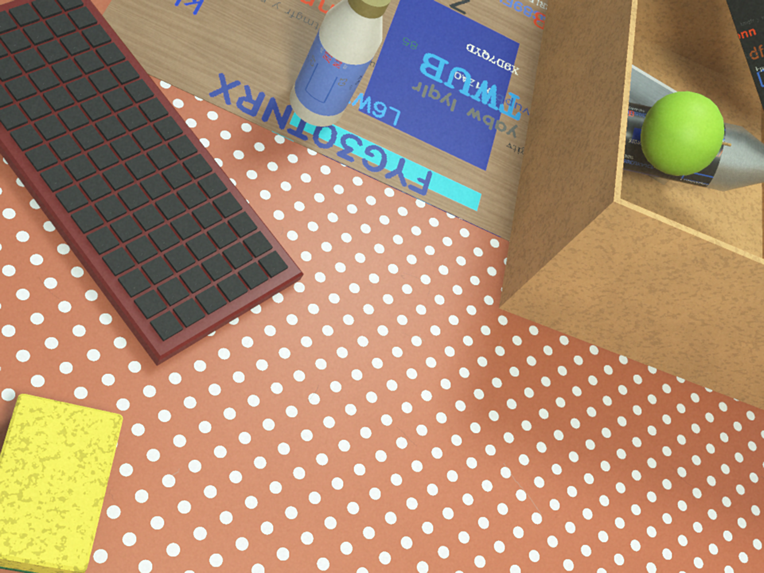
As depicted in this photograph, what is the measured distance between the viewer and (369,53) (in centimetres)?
73.4

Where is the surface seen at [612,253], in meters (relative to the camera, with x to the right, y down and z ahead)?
(0.165, -0.024, 0.697)

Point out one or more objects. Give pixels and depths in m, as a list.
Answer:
- bottle (337, 60): 0.736 m

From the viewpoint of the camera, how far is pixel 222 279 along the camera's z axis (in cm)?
69.6

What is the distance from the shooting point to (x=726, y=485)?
2.602ft

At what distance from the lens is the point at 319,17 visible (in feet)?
2.824

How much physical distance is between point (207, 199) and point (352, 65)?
0.494 feet

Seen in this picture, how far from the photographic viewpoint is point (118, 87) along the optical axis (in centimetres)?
73.8

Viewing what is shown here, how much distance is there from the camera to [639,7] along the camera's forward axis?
0.974 meters

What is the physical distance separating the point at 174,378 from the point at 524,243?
0.988 ft

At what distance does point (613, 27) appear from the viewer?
0.769 m

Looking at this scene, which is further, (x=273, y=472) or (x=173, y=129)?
(x=173, y=129)

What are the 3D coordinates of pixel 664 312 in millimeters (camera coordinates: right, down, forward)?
(217, 20, 746)

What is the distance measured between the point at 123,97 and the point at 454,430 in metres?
0.353

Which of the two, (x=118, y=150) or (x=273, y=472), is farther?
(x=118, y=150)

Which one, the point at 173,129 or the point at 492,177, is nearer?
the point at 173,129

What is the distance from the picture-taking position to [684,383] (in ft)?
2.705

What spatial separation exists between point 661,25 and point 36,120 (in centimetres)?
62.3
